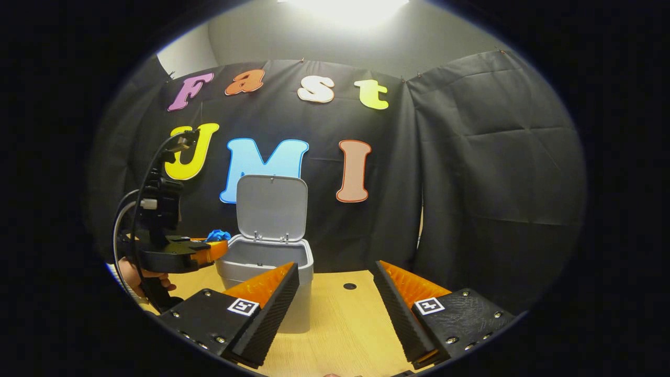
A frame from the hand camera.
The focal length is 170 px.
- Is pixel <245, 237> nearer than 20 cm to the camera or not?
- Nope.
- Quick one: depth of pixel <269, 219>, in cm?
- 41.4 cm.
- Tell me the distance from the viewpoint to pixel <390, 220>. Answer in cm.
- 74.2 cm.
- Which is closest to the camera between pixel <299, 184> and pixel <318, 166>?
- Pixel <299, 184>.
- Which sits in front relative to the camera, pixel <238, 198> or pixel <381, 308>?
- Pixel <238, 198>.
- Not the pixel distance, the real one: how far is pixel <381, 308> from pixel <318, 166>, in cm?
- 65.2 cm.
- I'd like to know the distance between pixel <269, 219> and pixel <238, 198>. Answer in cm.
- 10.6 cm.
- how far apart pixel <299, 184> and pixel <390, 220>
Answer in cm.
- 50.4 cm.
